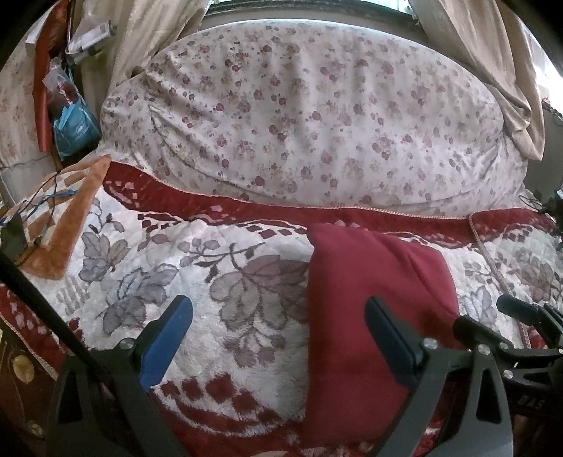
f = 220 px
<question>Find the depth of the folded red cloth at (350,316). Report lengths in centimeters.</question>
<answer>That's 18.2 cm.</answer>
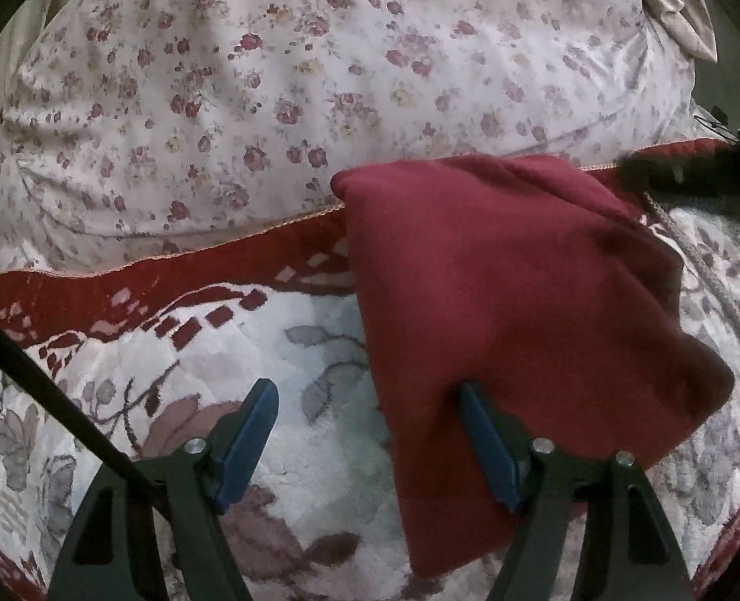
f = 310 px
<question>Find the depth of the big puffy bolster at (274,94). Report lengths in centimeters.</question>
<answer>That's 25.7 cm.</answer>
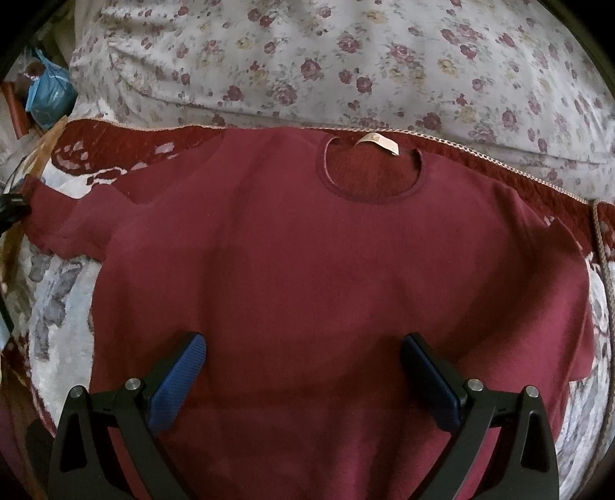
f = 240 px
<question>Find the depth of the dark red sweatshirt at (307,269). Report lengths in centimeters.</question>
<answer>That's 13.6 cm.</answer>
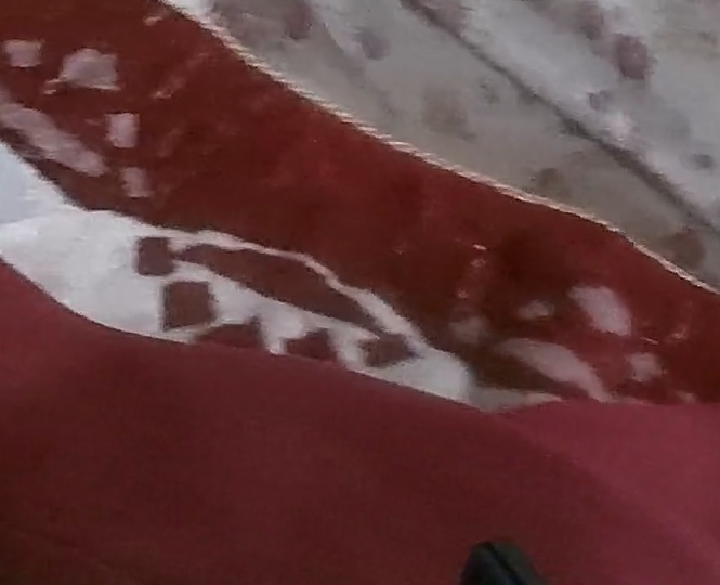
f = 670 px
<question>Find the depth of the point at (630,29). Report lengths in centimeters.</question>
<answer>That's 28.6 cm.</answer>
